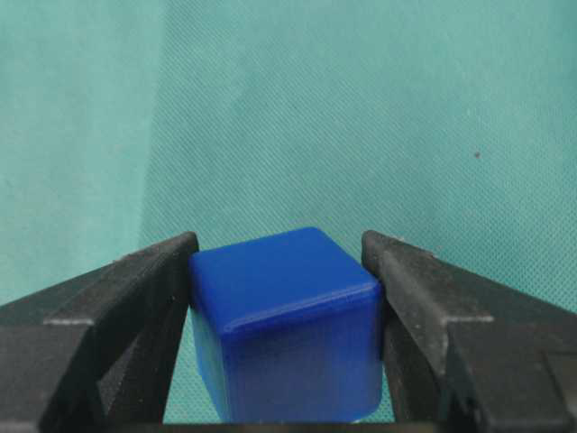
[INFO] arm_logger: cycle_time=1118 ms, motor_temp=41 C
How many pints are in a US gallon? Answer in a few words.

Eight pints

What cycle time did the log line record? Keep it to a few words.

1118 ms

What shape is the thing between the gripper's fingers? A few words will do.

Roughly a cube, with rounded edges

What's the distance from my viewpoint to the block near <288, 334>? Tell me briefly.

The block near <288, 334> sits about 0.132 m away.

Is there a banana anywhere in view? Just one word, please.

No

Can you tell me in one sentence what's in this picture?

A blue block sits between two dark gripper fingers above a teal, finely textured surface.

